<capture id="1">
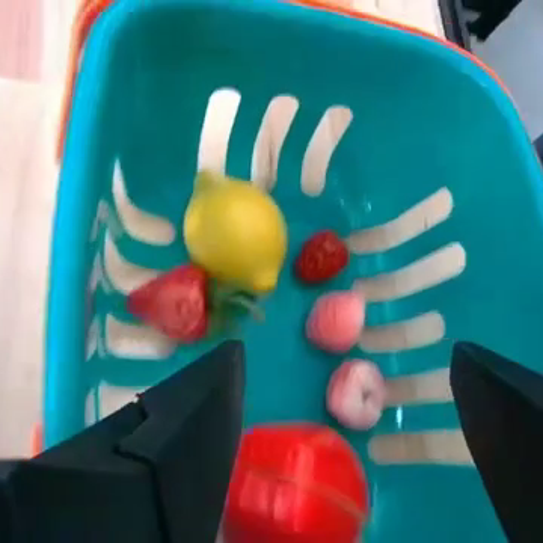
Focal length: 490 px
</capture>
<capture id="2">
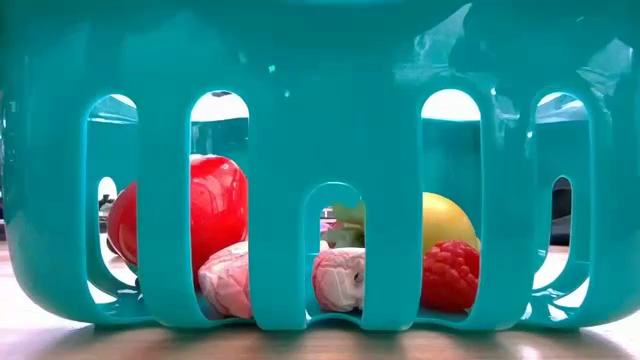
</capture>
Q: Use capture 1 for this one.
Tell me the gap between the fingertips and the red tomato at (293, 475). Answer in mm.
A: Estimated at 80 mm.
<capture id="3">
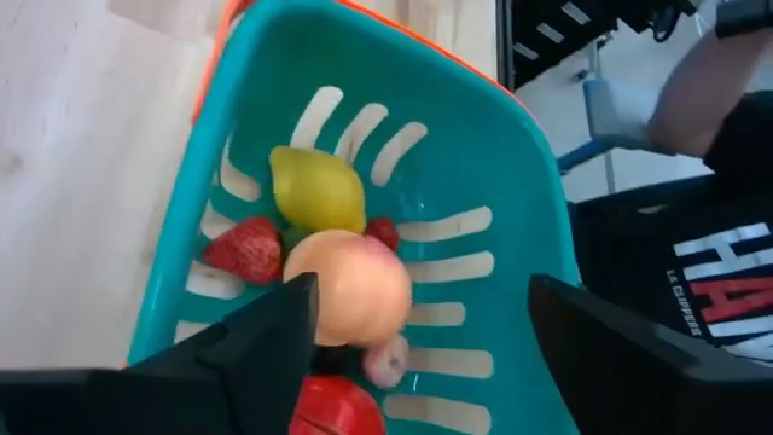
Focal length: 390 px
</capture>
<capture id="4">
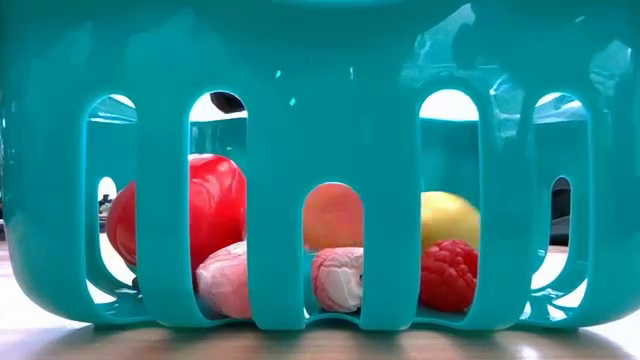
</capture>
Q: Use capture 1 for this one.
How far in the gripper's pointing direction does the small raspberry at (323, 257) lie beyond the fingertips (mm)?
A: 133 mm ahead.
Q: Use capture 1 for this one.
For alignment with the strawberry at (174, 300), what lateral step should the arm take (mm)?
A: It's 64 mm to the left.
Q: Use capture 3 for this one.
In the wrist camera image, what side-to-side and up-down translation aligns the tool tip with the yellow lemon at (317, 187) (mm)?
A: You'd go 46 mm to the left and 5 mm up.
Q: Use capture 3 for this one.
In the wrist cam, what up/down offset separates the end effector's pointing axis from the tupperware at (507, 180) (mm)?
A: Offset is 3 mm up.
